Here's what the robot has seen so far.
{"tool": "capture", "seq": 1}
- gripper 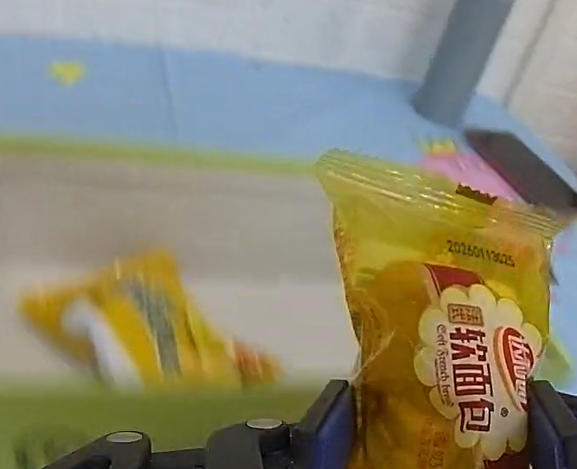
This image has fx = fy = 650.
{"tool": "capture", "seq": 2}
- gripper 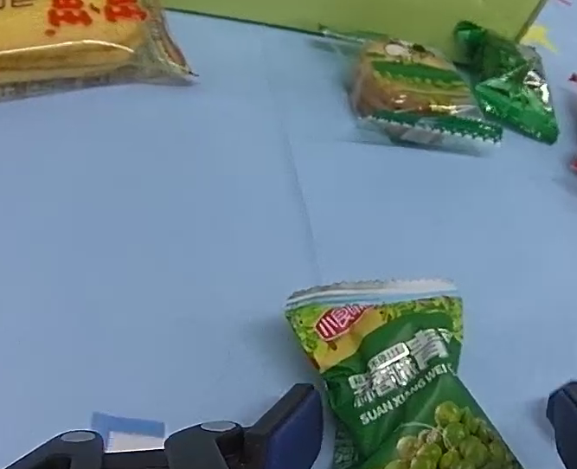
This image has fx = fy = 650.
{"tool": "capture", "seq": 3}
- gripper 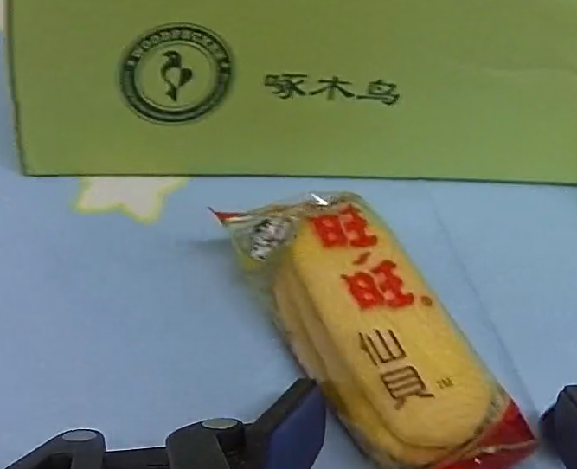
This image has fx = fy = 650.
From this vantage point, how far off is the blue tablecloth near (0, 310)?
0.174 m
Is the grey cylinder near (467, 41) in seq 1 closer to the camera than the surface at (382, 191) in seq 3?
no
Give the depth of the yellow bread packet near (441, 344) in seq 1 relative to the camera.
0.136 m
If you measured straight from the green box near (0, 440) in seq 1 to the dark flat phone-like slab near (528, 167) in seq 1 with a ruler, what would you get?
0.589 m
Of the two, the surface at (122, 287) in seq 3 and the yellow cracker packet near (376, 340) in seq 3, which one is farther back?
the surface at (122, 287) in seq 3
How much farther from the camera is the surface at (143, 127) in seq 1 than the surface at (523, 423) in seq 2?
0.347 m
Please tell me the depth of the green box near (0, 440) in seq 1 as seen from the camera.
0.222 m
